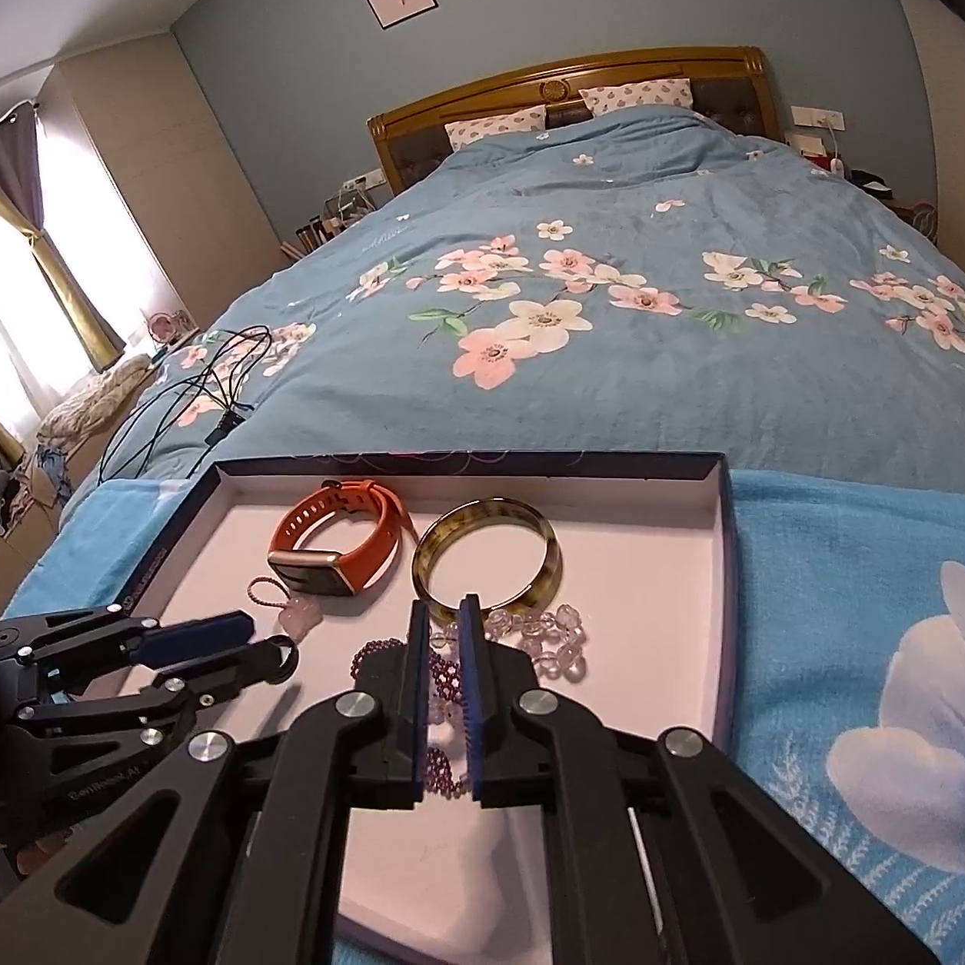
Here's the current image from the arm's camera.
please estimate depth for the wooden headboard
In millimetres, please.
1659mm
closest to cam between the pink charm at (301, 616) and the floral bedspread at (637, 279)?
the pink charm
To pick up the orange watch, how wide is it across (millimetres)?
68mm
